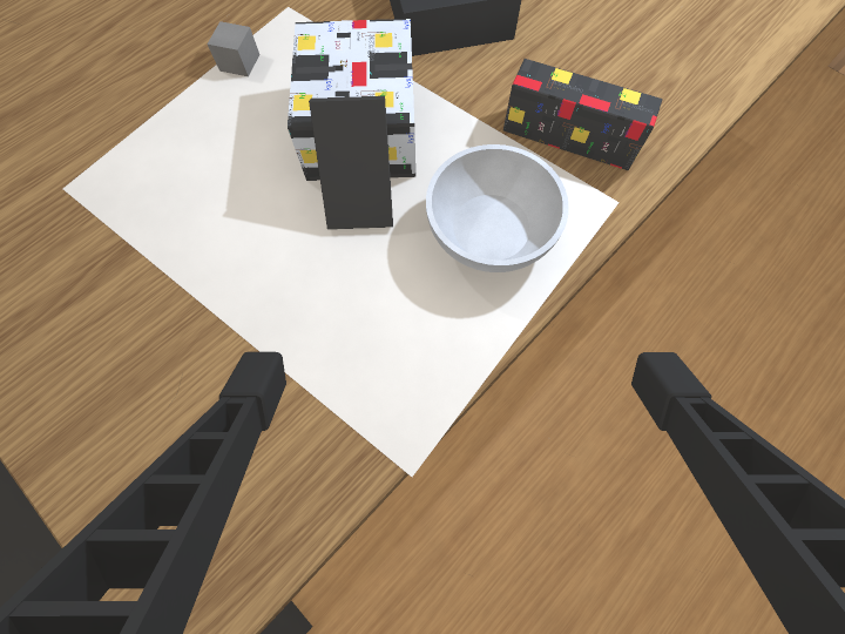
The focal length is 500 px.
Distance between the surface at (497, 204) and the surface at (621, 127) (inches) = 4.5
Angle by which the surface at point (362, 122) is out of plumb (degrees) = 35
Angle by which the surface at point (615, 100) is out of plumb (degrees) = 90
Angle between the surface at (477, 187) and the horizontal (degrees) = 44
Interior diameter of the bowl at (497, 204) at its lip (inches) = 3.9
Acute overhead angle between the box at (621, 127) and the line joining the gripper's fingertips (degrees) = 23
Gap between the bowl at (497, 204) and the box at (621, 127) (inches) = 1.9
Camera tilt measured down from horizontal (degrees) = 69
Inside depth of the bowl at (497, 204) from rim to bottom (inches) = 1.4
